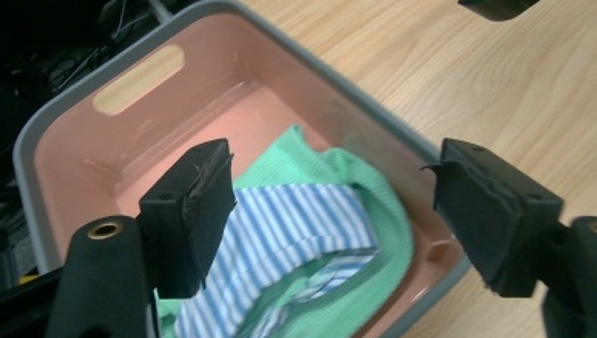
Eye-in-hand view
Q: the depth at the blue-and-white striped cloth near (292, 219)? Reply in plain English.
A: Somewhere near 22.6 centimeters.
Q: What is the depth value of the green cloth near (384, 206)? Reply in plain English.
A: I'd say 21.3 centimeters.
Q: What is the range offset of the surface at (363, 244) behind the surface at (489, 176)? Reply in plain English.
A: 11.9 centimeters farther.
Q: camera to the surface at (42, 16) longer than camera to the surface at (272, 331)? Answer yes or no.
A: yes
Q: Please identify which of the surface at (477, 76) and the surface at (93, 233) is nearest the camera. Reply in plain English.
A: The surface at (93, 233), it seems.
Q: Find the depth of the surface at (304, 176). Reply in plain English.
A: About 24.3 centimeters from the camera.
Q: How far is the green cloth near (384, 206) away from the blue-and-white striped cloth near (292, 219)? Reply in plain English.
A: Straight line: 6.2 centimeters.
